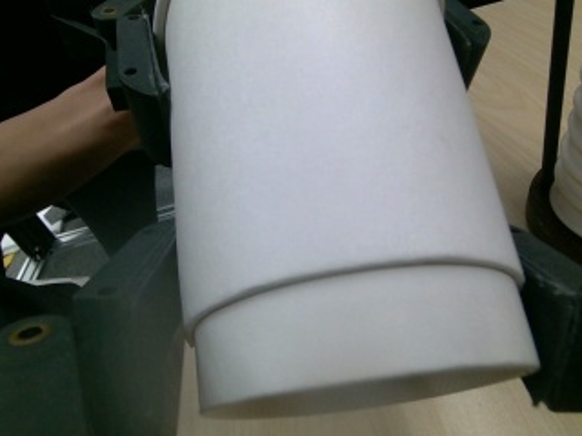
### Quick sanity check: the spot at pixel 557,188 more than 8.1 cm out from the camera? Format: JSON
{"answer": true}

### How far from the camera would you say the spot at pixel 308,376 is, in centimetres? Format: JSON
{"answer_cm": 4.9}

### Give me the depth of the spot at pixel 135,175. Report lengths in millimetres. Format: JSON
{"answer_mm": 402}

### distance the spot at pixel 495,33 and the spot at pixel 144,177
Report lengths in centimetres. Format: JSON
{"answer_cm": 39.1}

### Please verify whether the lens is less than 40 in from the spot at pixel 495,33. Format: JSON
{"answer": true}

